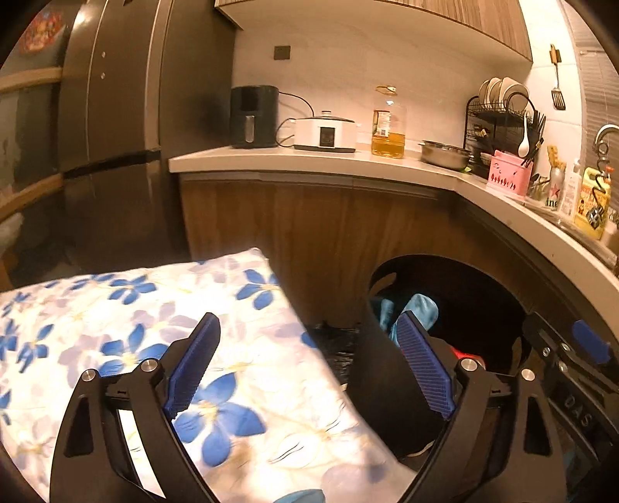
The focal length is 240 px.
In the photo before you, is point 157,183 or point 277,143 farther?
point 277,143

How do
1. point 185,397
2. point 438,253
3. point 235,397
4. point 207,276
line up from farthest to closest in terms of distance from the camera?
point 438,253
point 207,276
point 235,397
point 185,397

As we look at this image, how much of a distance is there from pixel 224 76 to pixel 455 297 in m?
1.313

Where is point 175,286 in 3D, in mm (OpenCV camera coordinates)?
(-220, 56, 354)

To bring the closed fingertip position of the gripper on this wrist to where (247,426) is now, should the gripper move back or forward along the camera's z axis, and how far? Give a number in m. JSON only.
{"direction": "forward", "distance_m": 0.038}

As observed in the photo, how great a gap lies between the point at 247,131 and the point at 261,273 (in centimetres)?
75.3

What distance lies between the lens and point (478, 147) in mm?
972

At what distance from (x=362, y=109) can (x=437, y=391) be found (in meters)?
1.270

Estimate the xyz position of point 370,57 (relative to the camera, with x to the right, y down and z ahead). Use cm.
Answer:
(32.6, -101.0, 89.5)

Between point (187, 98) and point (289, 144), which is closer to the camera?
point (187, 98)

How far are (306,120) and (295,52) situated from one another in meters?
0.530

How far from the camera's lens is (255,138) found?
3.013 ft

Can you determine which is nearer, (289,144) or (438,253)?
(438,253)

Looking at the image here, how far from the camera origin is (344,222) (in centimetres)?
76.9

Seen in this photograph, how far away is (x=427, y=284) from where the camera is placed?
337mm

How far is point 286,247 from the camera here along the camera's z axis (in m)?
0.833

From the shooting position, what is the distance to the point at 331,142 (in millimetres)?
856

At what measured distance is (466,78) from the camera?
0.841m

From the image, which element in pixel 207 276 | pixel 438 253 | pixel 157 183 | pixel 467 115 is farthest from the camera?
pixel 467 115

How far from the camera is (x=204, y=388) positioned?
0.648 ft

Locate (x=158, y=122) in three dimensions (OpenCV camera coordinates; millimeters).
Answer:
(-495, -433, 588)

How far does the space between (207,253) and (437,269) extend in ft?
2.679

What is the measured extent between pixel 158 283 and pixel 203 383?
22.7cm

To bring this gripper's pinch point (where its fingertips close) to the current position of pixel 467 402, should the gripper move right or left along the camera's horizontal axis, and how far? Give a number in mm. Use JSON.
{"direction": "right", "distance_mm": 49}

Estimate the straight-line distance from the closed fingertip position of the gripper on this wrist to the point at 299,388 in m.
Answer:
0.138

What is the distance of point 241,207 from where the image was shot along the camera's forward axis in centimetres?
78.1

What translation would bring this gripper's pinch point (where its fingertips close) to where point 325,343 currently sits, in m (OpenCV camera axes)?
(0.070, 0.325, 0.773)
